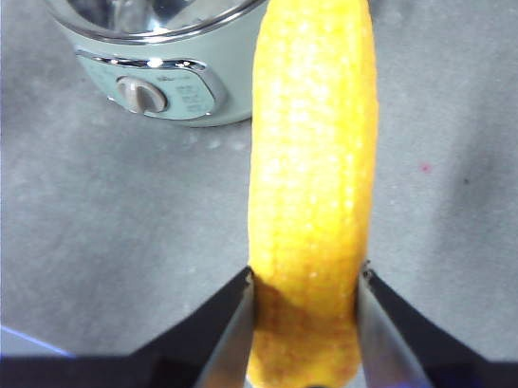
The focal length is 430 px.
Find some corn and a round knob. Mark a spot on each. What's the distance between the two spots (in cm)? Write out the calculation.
Corn: at (315, 101), depth ≈ 11.0 cm
Round knob: at (144, 97), depth ≈ 33.9 cm
Difference in the image plane ≈ 14.3 cm
Depth difference = 33.9 - 11.0 = 22.9 cm
Distance = √(difference in the image plane² + depth difference²) = √(14.3² + 22.9²) = 27.0 cm
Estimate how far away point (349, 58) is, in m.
0.109
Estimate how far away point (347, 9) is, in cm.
11.0
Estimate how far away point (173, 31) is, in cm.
30.1
